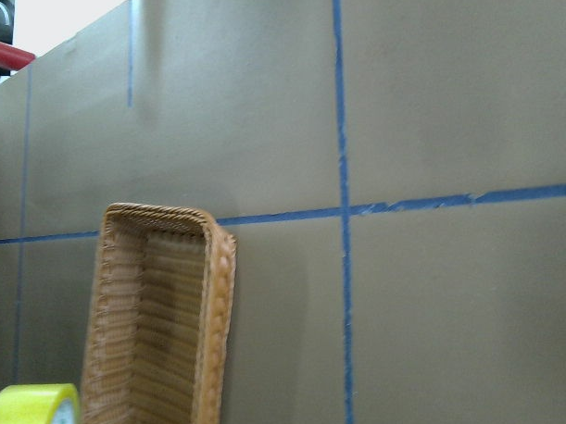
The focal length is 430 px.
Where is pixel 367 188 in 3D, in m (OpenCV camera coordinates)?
(0.086, -0.024, 0.439)

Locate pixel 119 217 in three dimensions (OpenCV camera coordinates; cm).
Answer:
(-23.1, 0.7, 60.7)

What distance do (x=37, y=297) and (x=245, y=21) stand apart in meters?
0.70

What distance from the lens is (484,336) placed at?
362 millimetres

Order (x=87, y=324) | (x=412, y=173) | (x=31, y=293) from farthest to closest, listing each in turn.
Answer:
(x=31, y=293)
(x=87, y=324)
(x=412, y=173)

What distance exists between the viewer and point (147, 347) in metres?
0.62

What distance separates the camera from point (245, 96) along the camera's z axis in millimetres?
553

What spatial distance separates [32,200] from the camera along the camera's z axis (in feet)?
3.02

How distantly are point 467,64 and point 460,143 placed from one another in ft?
0.24

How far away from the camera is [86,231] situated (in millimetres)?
774

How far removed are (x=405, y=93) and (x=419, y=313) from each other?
212 mm

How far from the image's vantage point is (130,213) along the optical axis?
0.58m

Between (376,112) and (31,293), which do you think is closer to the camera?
(376,112)

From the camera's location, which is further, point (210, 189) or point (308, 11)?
point (210, 189)

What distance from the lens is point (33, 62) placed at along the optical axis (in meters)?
0.97

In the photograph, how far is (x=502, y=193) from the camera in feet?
1.19

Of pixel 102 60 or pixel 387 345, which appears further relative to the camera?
pixel 102 60

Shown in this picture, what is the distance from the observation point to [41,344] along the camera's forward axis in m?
0.85

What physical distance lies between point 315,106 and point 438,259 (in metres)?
0.21

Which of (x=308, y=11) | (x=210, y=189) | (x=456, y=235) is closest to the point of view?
(x=456, y=235)

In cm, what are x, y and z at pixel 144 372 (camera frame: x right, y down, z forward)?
(-20.0, 23.4, 62.3)

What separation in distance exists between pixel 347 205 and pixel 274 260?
115mm

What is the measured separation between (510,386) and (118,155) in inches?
25.47
